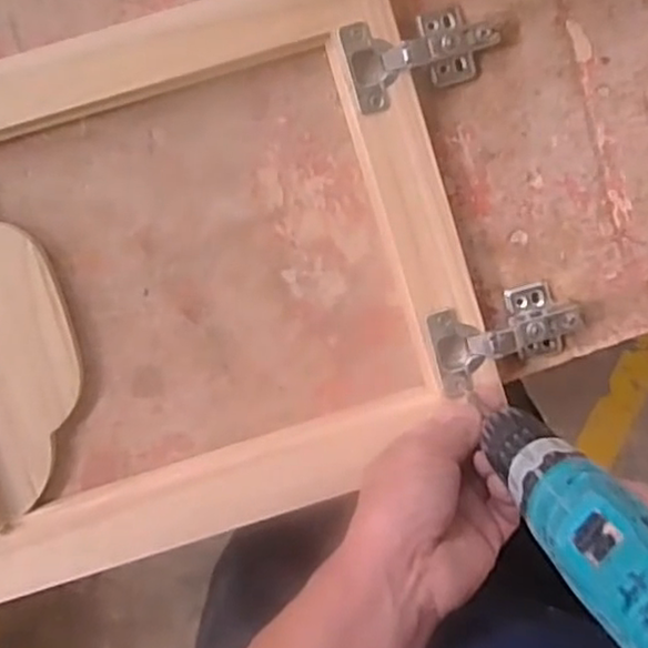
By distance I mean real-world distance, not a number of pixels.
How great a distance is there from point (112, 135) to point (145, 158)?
0.092 ft

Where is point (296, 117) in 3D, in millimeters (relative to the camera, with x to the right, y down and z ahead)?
(-19, -150, 483)

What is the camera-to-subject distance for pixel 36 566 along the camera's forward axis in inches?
21.16

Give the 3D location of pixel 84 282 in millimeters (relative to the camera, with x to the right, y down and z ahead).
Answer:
(-172, -35, 509)

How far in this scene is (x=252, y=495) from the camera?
539mm

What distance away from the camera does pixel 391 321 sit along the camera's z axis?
0.525 meters

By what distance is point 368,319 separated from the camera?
526mm

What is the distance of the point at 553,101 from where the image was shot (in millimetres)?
488

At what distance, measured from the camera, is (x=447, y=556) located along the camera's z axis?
1.413 ft

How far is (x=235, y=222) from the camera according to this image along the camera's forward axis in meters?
0.500

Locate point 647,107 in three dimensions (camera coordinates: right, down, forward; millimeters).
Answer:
(234, -159, 491)

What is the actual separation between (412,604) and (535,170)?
28.9 centimetres

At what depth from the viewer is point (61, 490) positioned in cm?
54.6

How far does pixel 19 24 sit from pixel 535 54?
1.199ft

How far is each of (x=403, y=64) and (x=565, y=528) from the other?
28.8 cm

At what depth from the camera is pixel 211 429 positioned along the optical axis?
0.544m

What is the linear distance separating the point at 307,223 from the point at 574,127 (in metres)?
0.205

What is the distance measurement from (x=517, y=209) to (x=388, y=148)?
0.360ft
